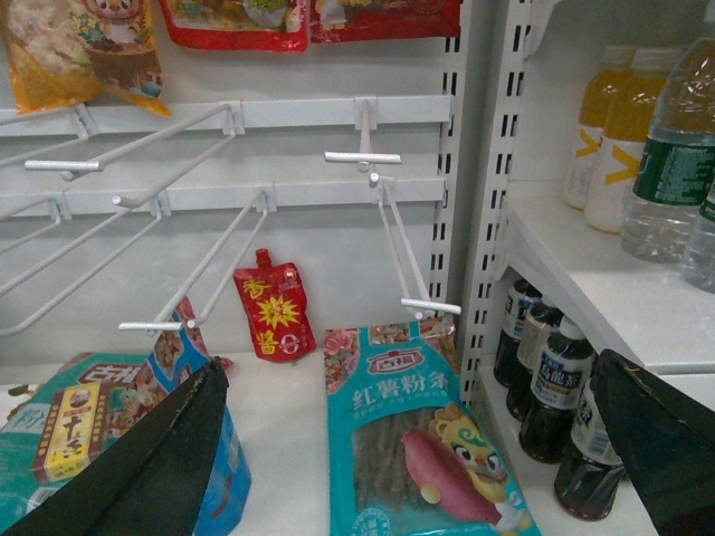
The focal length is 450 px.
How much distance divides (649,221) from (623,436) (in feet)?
1.34

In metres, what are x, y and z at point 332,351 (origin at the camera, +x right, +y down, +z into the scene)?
(-0.052, 0.107, 0.672)

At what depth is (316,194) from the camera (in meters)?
0.56

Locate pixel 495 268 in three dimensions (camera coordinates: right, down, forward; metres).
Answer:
(0.189, -0.017, 0.660)

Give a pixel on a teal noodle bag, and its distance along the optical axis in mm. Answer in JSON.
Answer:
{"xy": [413, 446], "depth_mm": 480}

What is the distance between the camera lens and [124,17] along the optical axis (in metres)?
0.42

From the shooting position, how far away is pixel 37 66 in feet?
1.47

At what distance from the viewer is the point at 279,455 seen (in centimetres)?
53.1

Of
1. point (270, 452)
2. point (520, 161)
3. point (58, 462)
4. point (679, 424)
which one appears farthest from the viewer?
point (520, 161)

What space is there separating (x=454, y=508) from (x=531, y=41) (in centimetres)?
49.9

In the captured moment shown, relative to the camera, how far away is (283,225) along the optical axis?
60.1cm

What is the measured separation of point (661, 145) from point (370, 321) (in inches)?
17.25

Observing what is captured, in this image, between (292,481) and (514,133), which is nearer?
(292,481)

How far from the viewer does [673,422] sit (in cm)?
7.8

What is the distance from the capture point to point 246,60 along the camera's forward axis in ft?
1.60

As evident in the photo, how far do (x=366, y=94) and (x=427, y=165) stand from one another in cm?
11.9

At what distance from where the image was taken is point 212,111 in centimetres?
46.7

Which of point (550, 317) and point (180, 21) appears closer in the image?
point (180, 21)
